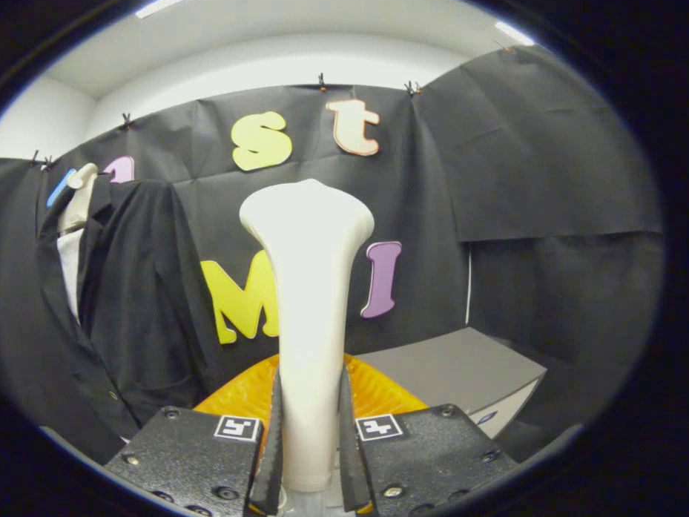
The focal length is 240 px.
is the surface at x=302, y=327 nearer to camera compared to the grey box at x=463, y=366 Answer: yes
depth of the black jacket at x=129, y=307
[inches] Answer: roughly 8.6 inches
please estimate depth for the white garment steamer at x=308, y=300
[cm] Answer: roughly 12.1 centimeters
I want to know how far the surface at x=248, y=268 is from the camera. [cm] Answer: roughly 64.5 centimeters
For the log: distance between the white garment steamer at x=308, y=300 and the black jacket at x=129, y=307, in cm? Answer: roughly 29.1 centimeters
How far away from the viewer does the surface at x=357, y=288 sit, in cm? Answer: roughly 74.6 centimeters
